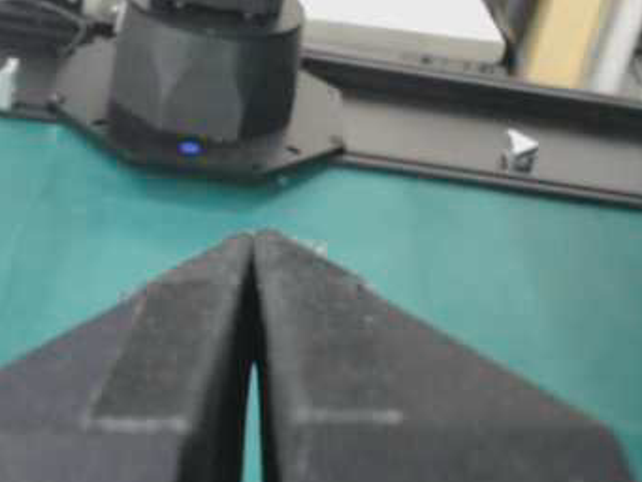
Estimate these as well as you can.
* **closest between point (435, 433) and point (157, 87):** Point (435, 433).
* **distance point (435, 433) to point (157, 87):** 68 cm.
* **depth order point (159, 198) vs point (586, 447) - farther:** Point (159, 198).
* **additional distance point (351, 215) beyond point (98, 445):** 67 cm.
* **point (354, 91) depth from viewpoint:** 89 cm.
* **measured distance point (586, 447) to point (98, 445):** 3 cm.
